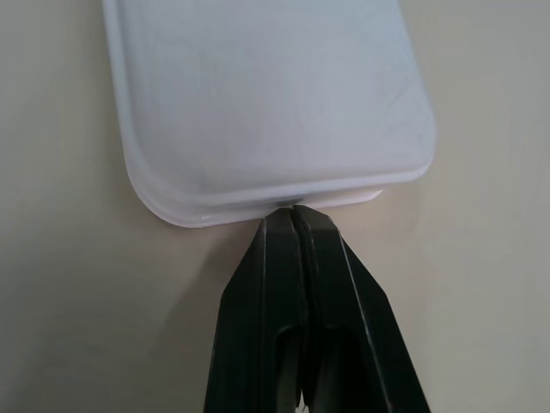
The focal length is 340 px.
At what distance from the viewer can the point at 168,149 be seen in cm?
7.6

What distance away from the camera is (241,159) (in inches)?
3.17

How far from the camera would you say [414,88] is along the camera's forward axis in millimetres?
108

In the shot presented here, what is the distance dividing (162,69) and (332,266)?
58 mm

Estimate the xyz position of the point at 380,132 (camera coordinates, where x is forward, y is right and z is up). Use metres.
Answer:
(0.095, 0.031, 0.021)

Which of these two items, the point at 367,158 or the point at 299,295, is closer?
the point at 299,295

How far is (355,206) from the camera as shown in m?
0.111

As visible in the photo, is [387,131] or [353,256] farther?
[387,131]

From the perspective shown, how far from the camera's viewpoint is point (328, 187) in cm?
8.6

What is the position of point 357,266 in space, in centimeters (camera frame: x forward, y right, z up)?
(6.6, 1.7, -1.2)

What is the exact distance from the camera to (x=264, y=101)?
0.087 metres

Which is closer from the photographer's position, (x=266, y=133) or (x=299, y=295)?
(x=299, y=295)

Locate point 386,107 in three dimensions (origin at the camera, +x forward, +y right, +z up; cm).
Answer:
(9.9, 3.4, 2.9)

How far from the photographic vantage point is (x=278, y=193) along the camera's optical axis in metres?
0.083

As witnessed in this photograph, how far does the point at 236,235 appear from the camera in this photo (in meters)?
0.090

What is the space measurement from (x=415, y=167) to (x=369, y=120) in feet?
0.070

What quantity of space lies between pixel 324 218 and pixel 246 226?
27 millimetres

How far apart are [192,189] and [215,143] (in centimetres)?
1.2

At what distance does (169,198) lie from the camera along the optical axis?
0.078m
